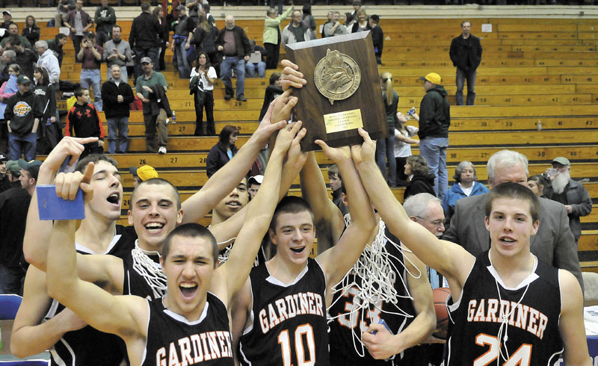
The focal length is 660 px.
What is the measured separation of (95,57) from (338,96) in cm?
1013

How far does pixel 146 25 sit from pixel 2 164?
5171 mm

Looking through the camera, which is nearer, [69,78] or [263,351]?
[263,351]

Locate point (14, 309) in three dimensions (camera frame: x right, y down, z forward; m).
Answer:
(-2.08, 0.92, 4.84)

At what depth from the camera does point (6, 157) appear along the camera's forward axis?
9.67 meters

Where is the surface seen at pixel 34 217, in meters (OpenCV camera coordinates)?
(-1.04, 0.14, 2.62)

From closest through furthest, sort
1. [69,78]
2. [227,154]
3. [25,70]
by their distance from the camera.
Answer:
1. [227,154]
2. [25,70]
3. [69,78]

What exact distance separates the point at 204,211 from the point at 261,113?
602cm

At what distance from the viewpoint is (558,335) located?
2965 mm

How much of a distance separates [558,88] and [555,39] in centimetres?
420

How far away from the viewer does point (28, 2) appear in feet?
64.1

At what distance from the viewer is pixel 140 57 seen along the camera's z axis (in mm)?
13391

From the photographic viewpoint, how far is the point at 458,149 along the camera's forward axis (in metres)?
12.1

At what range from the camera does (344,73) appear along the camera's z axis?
10.4ft

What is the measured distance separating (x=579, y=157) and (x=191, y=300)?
11.0m

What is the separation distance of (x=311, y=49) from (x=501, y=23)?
17.5 metres

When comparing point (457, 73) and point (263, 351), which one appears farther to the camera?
point (457, 73)

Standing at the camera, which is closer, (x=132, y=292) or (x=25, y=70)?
(x=132, y=292)

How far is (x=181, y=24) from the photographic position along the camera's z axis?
1373 centimetres

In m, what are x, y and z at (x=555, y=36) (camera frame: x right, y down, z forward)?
(7.25, -4.13, 18.73)

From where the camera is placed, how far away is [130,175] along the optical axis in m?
10.6

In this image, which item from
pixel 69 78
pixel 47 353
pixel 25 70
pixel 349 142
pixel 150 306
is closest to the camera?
pixel 150 306

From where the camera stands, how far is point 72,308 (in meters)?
2.49
